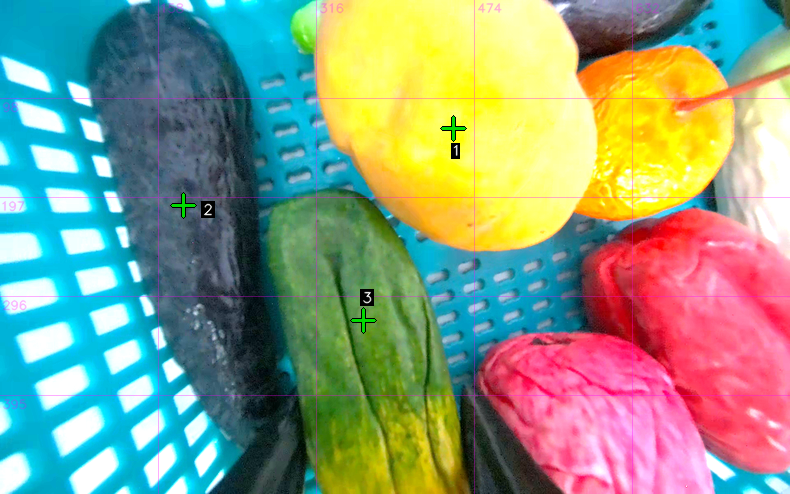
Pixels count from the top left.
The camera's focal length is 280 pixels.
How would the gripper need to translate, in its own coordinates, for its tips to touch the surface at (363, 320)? 6 mm to the left, 36 mm up, 2 mm back
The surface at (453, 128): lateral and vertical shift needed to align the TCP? 13 mm to the right, 82 mm up
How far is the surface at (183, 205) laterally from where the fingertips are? 55 mm to the left
